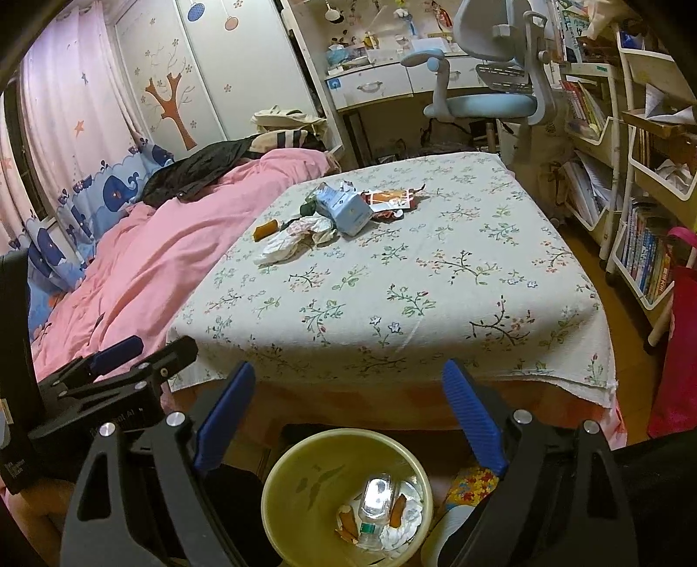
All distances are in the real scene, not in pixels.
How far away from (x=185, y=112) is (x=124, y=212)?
729 millimetres

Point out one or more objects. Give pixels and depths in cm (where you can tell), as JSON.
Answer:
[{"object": "carton", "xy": [344, 210], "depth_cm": 32.8}, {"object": "red bag", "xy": [675, 349]}, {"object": "packet", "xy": [388, 199], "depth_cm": 37.8}, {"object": "yellow bin", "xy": [344, 497], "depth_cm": 42.3}]

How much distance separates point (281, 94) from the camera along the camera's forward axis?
110.9cm

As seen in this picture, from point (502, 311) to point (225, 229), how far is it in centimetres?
51.2

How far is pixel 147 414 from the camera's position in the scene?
0.090m

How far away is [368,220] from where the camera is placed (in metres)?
0.376

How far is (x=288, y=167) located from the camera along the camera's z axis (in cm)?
76.4

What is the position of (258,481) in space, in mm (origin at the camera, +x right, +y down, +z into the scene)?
(-155, 328, 364)

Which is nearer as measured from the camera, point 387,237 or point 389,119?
point 387,237

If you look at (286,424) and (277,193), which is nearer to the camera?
(286,424)

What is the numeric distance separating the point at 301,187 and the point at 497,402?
2.114ft

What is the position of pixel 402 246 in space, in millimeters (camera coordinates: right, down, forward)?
(63, -54, 301)

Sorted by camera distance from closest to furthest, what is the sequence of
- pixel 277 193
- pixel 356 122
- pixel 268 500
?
pixel 268 500 → pixel 277 193 → pixel 356 122

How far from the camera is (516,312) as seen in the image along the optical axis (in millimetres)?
180

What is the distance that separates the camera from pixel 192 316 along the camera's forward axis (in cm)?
31.2

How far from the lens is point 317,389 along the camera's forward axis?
1.138ft

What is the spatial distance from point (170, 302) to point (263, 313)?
0.195 m

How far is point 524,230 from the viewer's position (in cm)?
24.7
